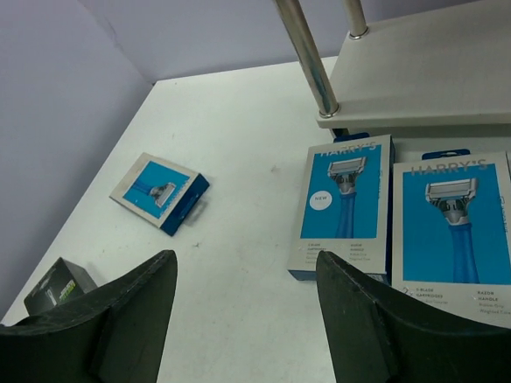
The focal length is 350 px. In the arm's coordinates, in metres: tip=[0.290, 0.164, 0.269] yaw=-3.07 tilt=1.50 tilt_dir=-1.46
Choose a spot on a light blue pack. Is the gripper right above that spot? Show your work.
Light blue pack: at (342, 210)
Where the gripper would land: (373, 364)
Gap right in the image: about 0.005 m, after correcting for the viewing angle (in raw pixels, the point is left of the landing spot)
Gap up in the image: about 0.166 m
Image right, in the arm's axes = (cos(yaw), sin(yaw)) = (cos(-3.07), sin(-3.07)) = (-0.997, -0.072)
Image up, in the arm's axes = (-sin(yaw), cos(yaw)) = (0.072, -0.997)
Move = gap right * image right + gap up * image up = 0.005 * (-0.997, -0.072) + 0.166 * (0.072, -0.997) = (0.007, -0.166) m
New position = tip + move = (0.290, 0.164) + (0.007, -0.166) = (0.297, -0.002) m
Distance to move = sqrt(0.007^2 + (-0.166)^2) = 0.166 m
Lined up (within 0.02 m)? 0.166 >= 0.02, so no
